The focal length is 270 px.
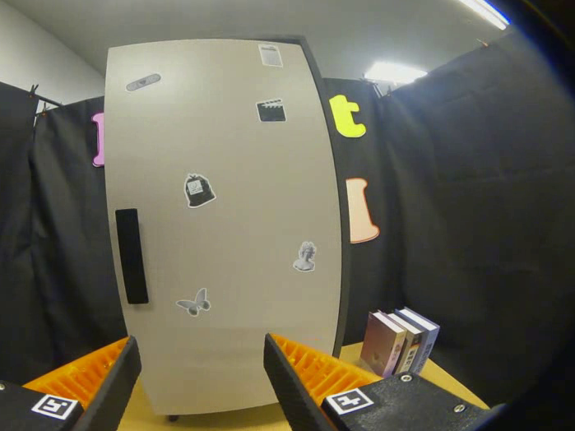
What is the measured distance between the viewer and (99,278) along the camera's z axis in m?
0.796

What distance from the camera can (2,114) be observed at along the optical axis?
1.876ft

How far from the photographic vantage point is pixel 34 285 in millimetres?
663

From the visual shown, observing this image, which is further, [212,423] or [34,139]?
[34,139]

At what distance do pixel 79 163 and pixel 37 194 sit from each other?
0.813 feet

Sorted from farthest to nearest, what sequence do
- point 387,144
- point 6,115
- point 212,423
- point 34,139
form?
point 387,144 → point 34,139 → point 6,115 → point 212,423

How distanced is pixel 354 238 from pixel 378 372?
2.278ft

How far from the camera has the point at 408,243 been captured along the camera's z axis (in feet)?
3.900

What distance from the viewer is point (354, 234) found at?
1177 millimetres

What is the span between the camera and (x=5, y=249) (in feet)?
1.868

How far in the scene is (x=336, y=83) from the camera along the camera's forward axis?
4.198 feet

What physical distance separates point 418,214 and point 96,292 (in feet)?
4.618

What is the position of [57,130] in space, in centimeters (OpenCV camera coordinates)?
(-99.2, -48.0, 83.5)

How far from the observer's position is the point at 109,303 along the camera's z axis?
0.791 meters

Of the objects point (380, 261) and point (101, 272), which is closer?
point (101, 272)

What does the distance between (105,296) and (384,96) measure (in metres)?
1.706

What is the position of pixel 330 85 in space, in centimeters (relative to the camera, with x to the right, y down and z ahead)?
(27.8, -76.6, 126.7)

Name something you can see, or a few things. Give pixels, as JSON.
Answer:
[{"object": "cabinet door", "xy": [238, 248]}]
